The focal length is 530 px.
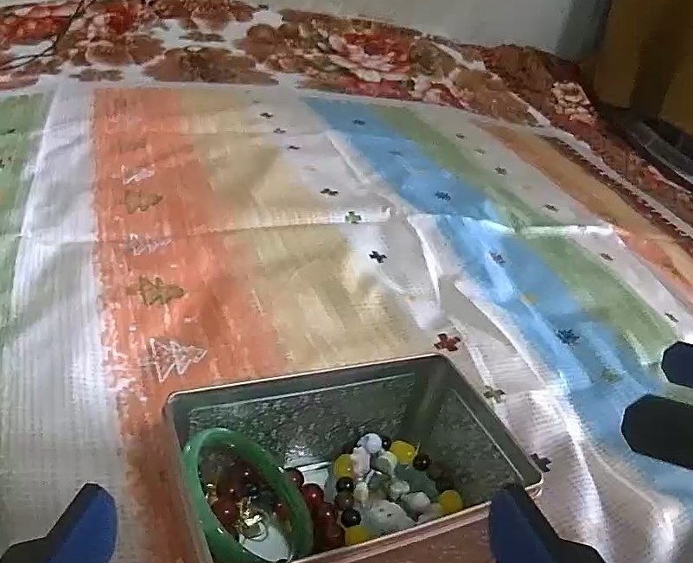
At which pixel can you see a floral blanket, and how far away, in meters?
[206, 41], 0.927 meters

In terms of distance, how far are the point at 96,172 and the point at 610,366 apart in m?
0.518

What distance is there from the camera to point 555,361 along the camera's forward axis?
1.319ft

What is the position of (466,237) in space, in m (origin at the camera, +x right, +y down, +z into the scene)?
(0.121, -0.046, 0.528)

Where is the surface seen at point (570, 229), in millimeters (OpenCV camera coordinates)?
(289, -73, 642)

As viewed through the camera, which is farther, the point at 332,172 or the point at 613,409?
the point at 332,172

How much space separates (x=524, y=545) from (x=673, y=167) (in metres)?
1.310

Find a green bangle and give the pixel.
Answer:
(206,474)

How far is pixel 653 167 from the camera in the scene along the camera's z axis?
1.080 metres

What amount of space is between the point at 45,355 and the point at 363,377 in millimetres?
192

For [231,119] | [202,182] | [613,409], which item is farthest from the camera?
[231,119]

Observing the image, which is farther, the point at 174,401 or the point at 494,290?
the point at 494,290

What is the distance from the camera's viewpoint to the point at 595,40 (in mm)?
1300

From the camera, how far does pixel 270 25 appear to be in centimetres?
100.6

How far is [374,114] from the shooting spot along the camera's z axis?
83.0 cm

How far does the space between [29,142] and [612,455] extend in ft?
2.106

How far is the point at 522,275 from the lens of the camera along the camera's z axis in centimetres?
51.2

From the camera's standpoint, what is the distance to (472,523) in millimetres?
182

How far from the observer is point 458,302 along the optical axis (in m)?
0.437
